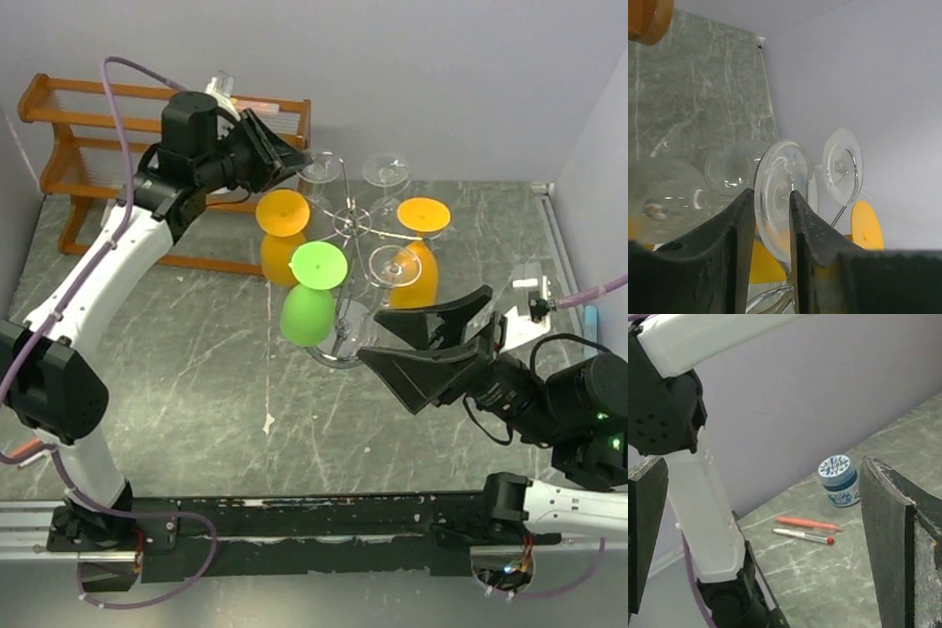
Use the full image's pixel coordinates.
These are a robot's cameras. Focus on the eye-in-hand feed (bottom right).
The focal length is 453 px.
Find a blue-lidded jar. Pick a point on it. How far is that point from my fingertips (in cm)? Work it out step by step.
Where the fingertips would meet: pixel (762, 469), depth ~ 14.9 cm
Blue-lidded jar: pixel (836, 477), depth ~ 77.0 cm
Ahead = object depth - fingertip depth = 77.0 - 14.9 = 62.1 cm
Right of the fingertips ~ 10.3 cm
Down from the fingertips ~ 9.2 cm
Total distance = sqrt(ahead**2 + right**2 + down**2) = sqrt(62.1**2 + 10.3**2 + 9.2**2) = 63.6 cm
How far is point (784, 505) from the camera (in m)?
0.867
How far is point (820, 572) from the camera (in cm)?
69.2
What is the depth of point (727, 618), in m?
0.557
